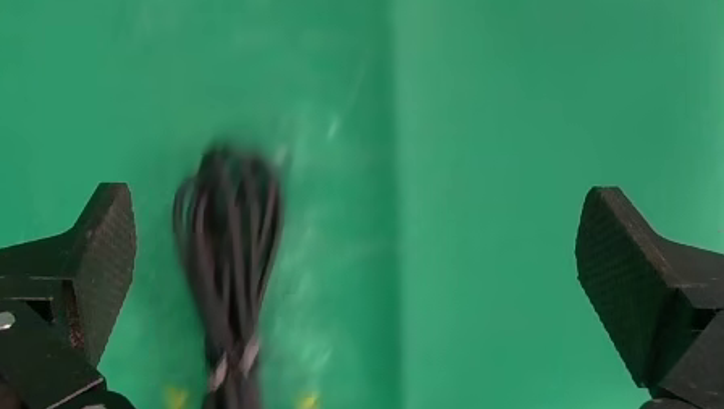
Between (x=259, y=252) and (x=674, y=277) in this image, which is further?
(x=259, y=252)

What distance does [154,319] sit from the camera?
0.328 meters

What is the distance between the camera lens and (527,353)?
32.3 centimetres

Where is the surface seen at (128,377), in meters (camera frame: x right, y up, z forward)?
(-0.111, -0.082, 0.331)

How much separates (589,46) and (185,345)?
228 mm

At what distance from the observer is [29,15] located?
31.9 cm

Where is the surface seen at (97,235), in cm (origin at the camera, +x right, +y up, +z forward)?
(-4.9, -0.6, 12.9)

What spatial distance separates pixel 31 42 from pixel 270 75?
0.381 feet

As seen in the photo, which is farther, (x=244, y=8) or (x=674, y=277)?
(x=244, y=8)

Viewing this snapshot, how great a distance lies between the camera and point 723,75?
313mm

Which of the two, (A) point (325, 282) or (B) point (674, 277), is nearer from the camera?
(B) point (674, 277)

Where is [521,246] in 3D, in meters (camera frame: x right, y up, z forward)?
(0.070, -0.018, 0.318)

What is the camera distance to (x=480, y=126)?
315 millimetres

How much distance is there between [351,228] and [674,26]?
6.59 inches

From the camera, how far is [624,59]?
12.30 inches

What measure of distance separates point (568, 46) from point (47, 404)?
0.277 meters

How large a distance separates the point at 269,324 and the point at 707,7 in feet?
0.788

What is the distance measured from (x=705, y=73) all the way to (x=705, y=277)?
0.222 meters

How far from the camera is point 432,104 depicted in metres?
0.315

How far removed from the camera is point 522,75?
0.314 m

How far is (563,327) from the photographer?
32.2 centimetres
